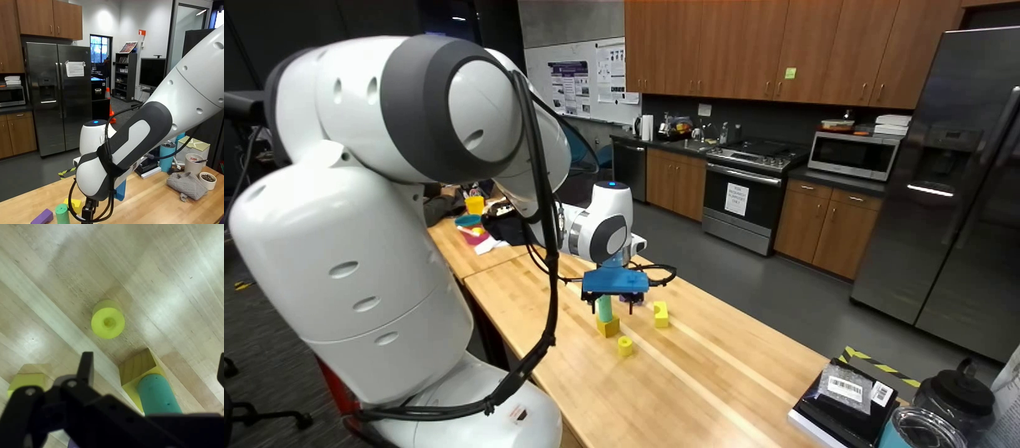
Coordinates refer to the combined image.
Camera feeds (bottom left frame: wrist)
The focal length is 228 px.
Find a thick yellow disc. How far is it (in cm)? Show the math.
Location: (107, 331)
Endpoints: (91, 319), (124, 319)
Apparent size = 124 - 91 = 33 px
True size ≈ 3.7 cm
Depth = focal length * true size / apparent size = 228 * 3.7 / 33 = 25.6 cm
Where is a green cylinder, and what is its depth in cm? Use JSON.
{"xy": [158, 395], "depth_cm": 23.8}
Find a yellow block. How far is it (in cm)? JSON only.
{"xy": [137, 365], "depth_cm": 29.0}
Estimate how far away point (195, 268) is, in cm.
27.5
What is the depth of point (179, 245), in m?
0.264
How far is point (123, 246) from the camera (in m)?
0.261
